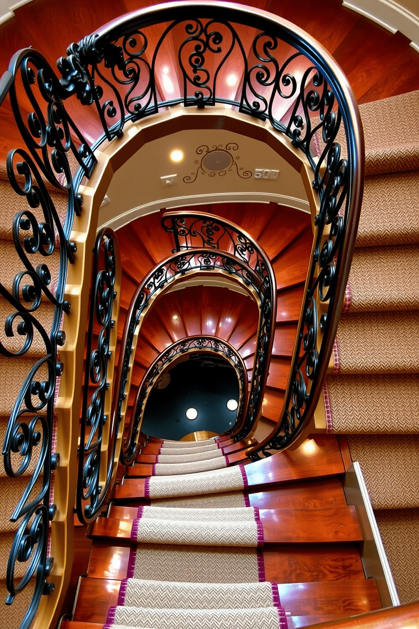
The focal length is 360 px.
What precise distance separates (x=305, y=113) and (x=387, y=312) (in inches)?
51.8

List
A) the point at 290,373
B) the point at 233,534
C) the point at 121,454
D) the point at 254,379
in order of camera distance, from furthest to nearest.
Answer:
1. the point at 254,379
2. the point at 121,454
3. the point at 290,373
4. the point at 233,534

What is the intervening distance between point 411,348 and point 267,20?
203cm

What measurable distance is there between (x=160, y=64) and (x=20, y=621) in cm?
456

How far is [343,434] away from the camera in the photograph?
2404 millimetres

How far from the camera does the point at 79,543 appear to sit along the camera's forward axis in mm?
2439

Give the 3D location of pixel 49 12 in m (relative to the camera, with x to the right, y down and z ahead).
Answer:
(-1.60, -3.01, 3.62)

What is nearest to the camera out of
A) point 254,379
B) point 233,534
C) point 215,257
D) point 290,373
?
point 233,534

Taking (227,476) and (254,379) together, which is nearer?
(227,476)

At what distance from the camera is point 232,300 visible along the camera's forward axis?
23.4ft

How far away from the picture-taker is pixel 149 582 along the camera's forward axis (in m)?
1.78

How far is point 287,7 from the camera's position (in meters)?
3.75

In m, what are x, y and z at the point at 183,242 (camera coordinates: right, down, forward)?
(-0.41, -1.14, 5.78)

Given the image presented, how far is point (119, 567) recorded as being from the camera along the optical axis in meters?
2.01

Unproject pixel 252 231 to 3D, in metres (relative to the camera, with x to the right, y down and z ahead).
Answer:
(0.66, -1.25, 5.50)

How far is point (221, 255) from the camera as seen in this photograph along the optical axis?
196 inches

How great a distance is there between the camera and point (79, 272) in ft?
6.02

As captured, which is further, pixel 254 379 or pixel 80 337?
pixel 254 379

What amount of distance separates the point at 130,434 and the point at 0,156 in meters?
3.19

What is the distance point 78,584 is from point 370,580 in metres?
1.48

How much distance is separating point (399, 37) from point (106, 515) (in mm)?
4845

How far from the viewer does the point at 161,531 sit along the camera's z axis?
205 centimetres

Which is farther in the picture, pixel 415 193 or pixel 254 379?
pixel 254 379
